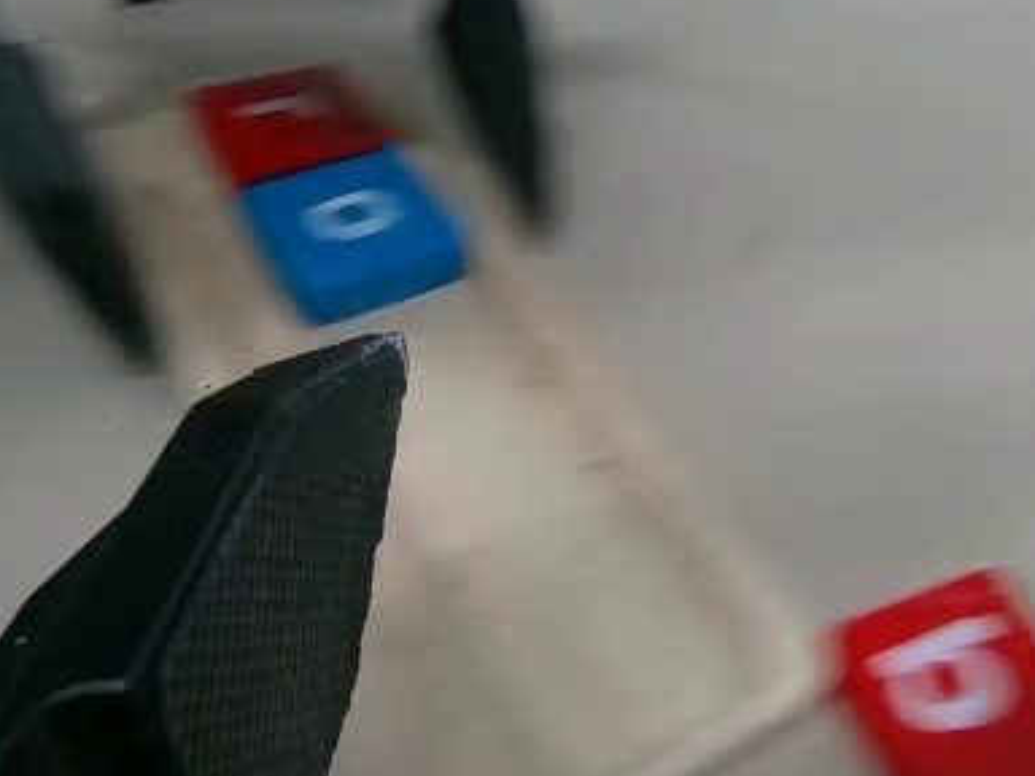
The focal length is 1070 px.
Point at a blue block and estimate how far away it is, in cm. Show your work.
Pixel: (357, 238)
Opposite edges: (269, 261), (439, 208)
Size in pixels = sqrt((439 - 269)**2 + (261 - 208)**2) = 178 px
Actual size ~ 3.1 cm
Depth = focal length * actual size / size in pixels = 1070 * 3.1 / 178 = 18.6 cm
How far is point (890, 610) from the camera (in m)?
0.151
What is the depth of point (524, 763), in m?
0.135
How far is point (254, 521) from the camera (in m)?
0.068
